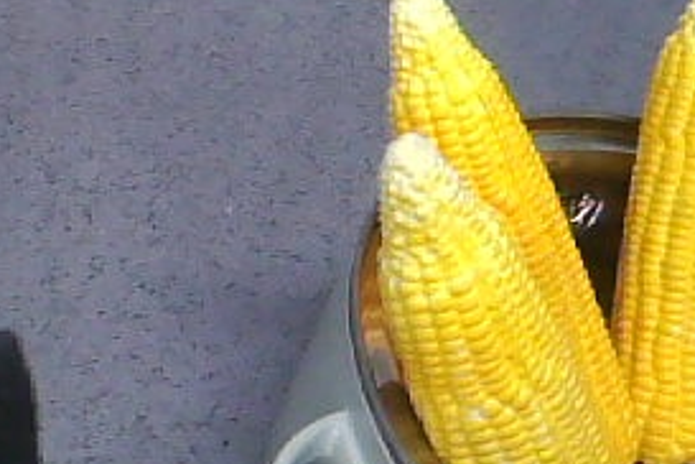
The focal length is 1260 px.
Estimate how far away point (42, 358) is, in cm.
49.5
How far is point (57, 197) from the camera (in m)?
0.567
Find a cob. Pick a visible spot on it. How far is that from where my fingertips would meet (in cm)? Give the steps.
Where the fingertips would meet: pixel (389, 397), depth ≈ 12.0 cm
Cob: pixel (482, 350), depth ≈ 32.5 cm
Ahead = object depth - fingertip depth = 32.5 - 12.0 = 20.5 cm
Right of the fingertips ≈ 2.4 cm
Down from the fingertips ≈ 3.9 cm
Distance = sqrt(ahead^2 + right^2 + down^2) = sqrt(20.5^2 + 2.4^2 + 3.9^2) = 21.0 cm
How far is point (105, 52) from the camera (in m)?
0.659
